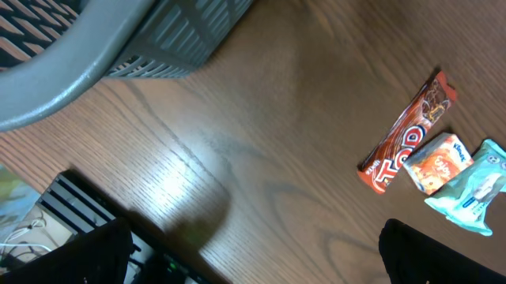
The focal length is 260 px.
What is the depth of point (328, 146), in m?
0.365
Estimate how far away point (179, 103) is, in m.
0.359
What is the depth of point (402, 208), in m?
0.376
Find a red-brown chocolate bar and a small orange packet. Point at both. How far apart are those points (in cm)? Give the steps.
Red-brown chocolate bar: at (435, 99), depth ≈ 33.6 cm
Small orange packet: at (435, 165), depth ≈ 33.4 cm
Offset across the image ≈ 8.8 cm
Depth offset = 33.6 - 33.4 = 0.2 cm
Distance = sqrt(offset across the image^2 + depth offset^2) = sqrt(8.8^2 + 0.2^2) = 8.8 cm
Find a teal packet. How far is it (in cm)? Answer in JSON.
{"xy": [464, 196], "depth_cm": 33.5}
